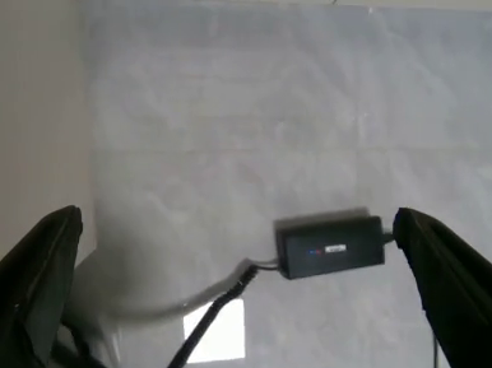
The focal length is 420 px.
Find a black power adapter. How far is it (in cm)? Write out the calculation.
Pixel: (334, 246)
Edges: (330, 221), (337, 270)
Span in the image = sqrt((337 - 330)^2 + (270 - 221)^2) = 49 px
Real span ≈ 9.8 cm
Distance from the camera = focal length * real span / span in the image = 420 * 9.8 / 49 = 84.0 cm
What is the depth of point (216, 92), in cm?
80.5
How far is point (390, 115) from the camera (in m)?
0.870
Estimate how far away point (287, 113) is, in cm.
83.4
